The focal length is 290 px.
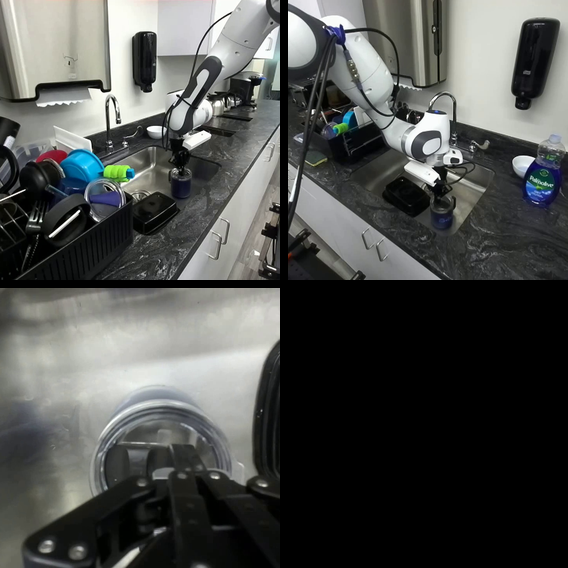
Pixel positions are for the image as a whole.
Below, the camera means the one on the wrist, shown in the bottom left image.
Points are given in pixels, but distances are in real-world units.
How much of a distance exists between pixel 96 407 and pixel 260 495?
0.20 m

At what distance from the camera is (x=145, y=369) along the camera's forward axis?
27.1cm

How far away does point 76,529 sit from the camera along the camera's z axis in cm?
9.1

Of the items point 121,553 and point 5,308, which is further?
point 5,308

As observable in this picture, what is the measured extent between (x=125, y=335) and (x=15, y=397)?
0.12 m

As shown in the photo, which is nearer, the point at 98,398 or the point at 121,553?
the point at 121,553

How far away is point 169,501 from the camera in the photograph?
107 mm

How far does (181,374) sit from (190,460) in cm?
14.1

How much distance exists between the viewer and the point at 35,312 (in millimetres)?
261

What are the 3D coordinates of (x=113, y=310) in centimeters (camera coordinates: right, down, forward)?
(-2.4, -10.6, 25.9)

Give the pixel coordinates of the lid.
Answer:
(137, 459)

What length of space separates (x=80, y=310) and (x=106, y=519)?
0.22m

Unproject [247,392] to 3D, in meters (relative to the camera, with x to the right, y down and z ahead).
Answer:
(0.101, -0.033, 0.272)

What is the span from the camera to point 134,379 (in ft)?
0.90

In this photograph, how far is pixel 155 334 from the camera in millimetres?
263

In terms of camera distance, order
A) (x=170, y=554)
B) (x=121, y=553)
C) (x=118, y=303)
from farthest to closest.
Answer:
(x=118, y=303) > (x=121, y=553) > (x=170, y=554)

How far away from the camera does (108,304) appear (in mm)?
258

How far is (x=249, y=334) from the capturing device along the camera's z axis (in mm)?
258
